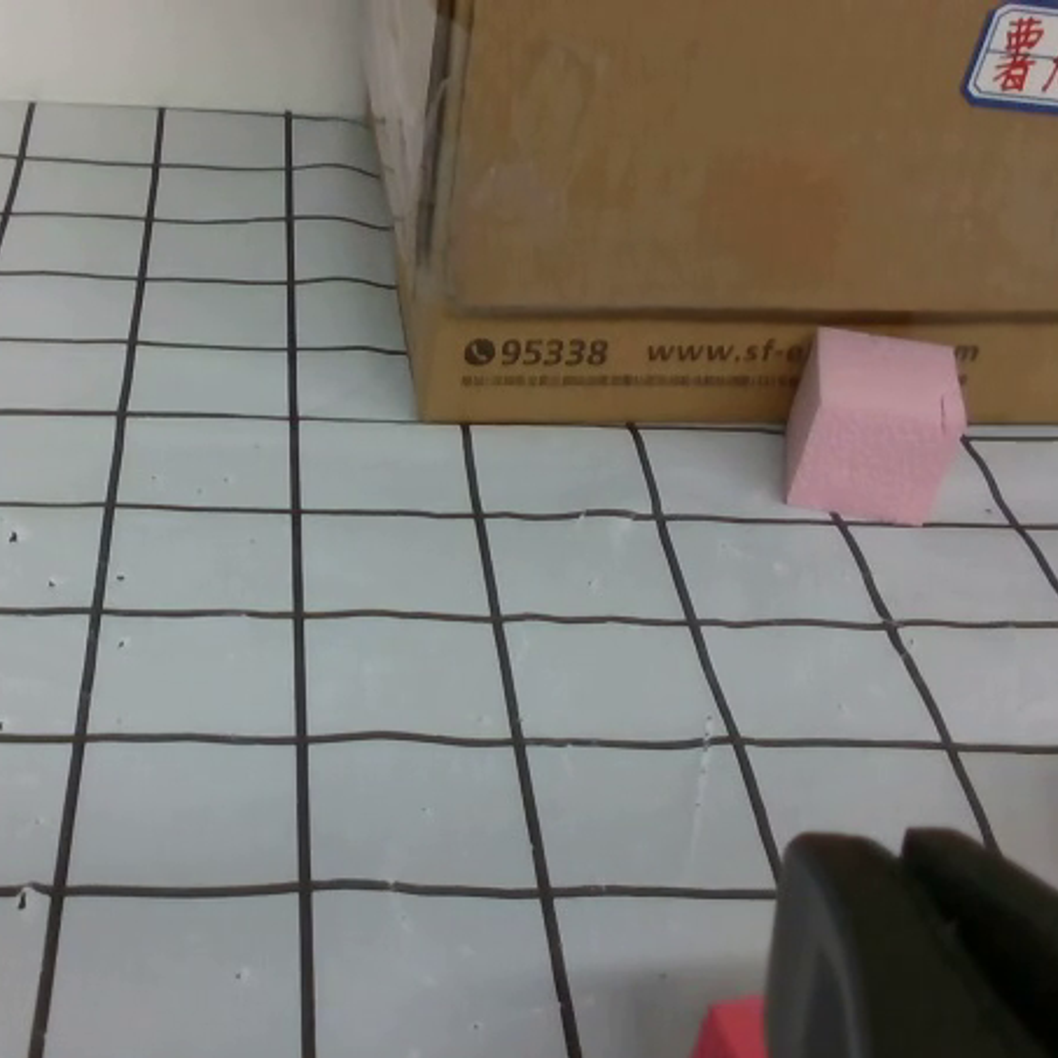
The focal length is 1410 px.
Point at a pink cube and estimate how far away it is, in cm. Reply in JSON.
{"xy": [881, 409], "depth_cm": 36.5}
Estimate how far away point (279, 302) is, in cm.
45.6
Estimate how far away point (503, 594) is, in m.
0.353
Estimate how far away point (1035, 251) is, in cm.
37.3
